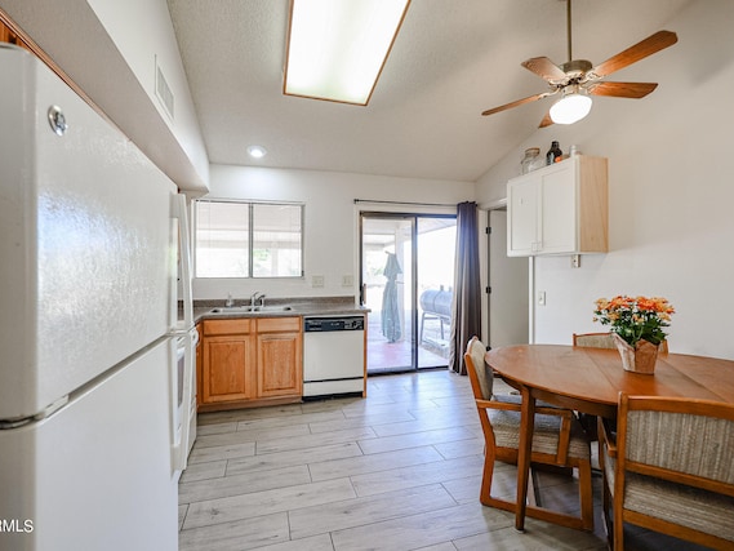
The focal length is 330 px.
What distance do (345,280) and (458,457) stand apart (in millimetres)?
2209

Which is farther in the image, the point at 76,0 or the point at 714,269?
the point at 714,269

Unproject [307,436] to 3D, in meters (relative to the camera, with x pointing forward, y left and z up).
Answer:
(2.53, 0.47, -1.26)

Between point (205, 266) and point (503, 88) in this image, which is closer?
point (503, 88)

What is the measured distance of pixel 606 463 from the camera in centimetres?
159

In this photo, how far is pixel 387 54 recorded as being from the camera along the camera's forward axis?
2288 millimetres

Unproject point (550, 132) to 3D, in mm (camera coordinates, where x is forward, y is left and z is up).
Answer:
(3280, -1790, 1407)

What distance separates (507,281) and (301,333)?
2.86 metres

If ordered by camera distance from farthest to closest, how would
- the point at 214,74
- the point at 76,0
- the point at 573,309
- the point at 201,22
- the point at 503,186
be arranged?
the point at 503,186 → the point at 573,309 → the point at 214,74 → the point at 201,22 → the point at 76,0

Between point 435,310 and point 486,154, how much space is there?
83.6 inches

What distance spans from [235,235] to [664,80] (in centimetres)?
389

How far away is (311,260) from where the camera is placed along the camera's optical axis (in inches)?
150

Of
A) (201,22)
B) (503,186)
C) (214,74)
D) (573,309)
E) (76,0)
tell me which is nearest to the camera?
(76,0)

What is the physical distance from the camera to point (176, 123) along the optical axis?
2060mm

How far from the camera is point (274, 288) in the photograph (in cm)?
367

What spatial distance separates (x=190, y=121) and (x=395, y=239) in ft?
8.44

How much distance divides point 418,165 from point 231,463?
11.4 feet

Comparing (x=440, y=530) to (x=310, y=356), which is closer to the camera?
(x=440, y=530)

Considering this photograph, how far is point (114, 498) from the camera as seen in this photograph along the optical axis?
0.66 m

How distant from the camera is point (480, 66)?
2.59 metres

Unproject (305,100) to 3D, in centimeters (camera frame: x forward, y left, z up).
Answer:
(277, 54, 151)

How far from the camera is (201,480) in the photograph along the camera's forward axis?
197 cm

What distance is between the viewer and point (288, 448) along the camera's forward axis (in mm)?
2357
